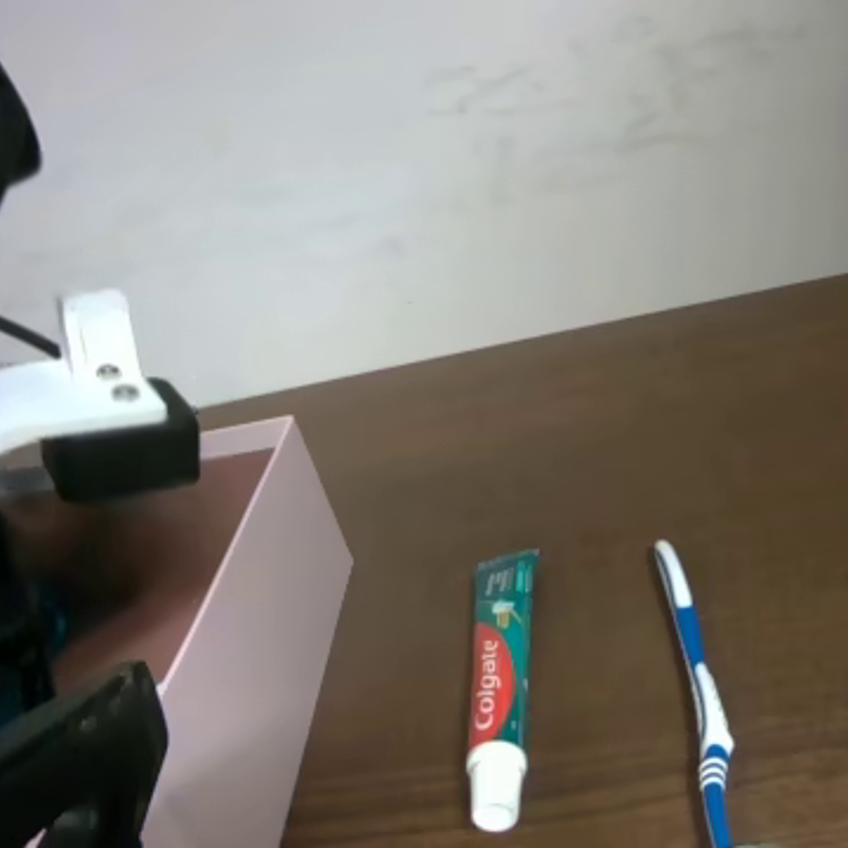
### In gripper coordinates, how is the blue-white toothbrush offset from the fingertips, in cm? No need to be exact. Just the number. Use signs: + is right and down and forward.
[6, 14, 12]

### 9.8 centimetres forward along the gripper axis — would that still leave it short of the toothpaste tube?
yep

### Would the gripper have to move left or right to meet the toothpaste tube?
left

